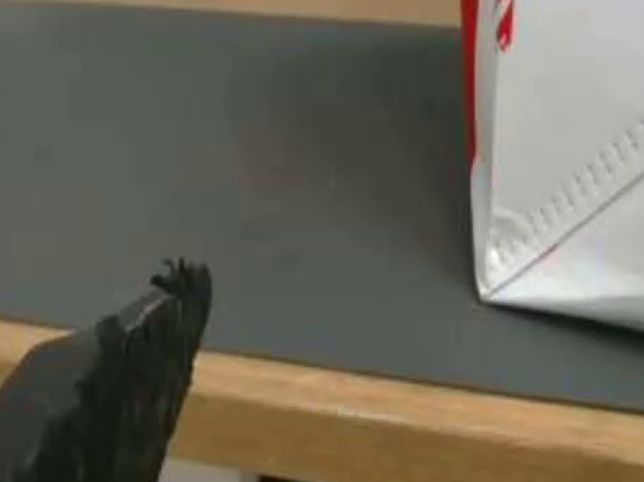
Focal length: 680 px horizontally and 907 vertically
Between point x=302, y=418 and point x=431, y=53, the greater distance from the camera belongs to point x=431, y=53.
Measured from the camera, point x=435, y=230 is 325 millimeters away.
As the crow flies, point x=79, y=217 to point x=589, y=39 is 248 millimeters.
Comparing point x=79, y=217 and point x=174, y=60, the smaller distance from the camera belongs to point x=79, y=217.
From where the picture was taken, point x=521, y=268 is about 259 millimeters away.
